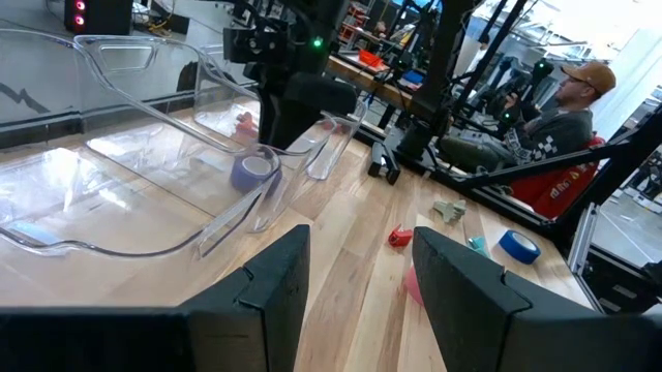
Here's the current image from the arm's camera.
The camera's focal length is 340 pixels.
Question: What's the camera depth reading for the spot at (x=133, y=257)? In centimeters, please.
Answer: 27.1 centimetres

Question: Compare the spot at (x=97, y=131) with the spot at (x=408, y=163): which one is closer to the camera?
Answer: the spot at (x=97, y=131)

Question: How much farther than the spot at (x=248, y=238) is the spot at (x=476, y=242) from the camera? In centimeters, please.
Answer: 16.3 centimetres

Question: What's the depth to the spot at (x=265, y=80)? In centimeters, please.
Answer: 36.5 centimetres

